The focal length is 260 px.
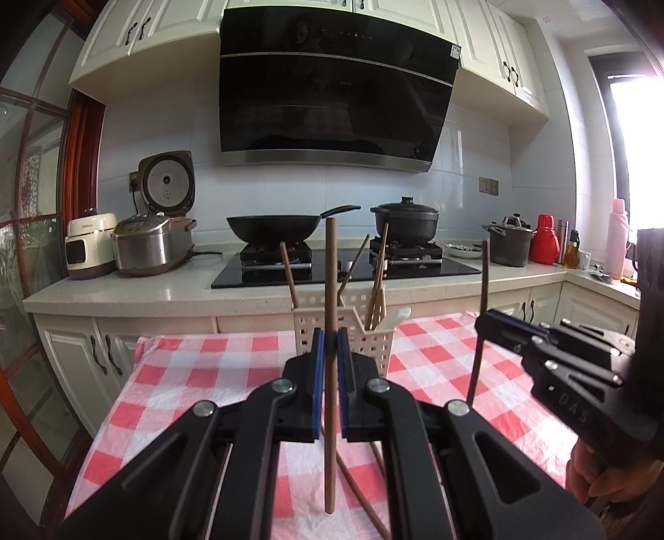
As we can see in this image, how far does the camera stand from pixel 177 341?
48.8 cm

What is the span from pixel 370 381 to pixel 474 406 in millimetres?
354

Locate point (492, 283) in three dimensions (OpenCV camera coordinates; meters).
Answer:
(0.478, 0.029, 0.653)

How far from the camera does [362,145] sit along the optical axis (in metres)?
0.932

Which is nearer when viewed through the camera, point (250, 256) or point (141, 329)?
point (141, 329)

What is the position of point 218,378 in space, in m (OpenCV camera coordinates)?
(-0.196, 0.182, 0.389)

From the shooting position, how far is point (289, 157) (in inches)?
36.15

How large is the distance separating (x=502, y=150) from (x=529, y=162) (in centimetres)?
19.7

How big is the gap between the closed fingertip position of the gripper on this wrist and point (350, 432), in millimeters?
67

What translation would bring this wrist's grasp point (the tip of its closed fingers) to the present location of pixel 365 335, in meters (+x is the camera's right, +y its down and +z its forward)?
(0.049, 0.052, 0.222)

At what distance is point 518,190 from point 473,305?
1.122 meters

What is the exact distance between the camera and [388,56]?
66.5 cm

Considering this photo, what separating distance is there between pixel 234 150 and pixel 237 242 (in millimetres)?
391

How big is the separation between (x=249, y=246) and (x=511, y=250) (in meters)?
0.953

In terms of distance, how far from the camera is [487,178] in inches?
48.49

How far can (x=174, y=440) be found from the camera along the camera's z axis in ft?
0.162

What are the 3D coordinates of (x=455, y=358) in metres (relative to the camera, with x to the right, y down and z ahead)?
(0.248, 0.168, 0.448)

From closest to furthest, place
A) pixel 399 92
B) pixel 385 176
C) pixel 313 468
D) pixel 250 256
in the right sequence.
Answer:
pixel 313 468
pixel 250 256
pixel 399 92
pixel 385 176

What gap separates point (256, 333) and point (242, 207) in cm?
65.7

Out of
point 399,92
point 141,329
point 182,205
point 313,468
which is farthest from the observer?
point 182,205

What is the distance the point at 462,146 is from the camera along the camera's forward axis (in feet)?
3.779

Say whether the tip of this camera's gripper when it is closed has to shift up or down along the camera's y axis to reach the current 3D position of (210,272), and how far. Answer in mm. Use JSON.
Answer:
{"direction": "up", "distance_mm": 39}

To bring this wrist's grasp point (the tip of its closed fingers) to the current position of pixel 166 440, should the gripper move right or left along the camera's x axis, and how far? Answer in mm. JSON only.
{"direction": "left", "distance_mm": 44}

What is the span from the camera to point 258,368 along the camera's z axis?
0.429 m

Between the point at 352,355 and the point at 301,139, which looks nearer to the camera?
the point at 352,355

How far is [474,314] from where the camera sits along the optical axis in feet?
2.124

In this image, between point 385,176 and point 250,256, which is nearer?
point 250,256
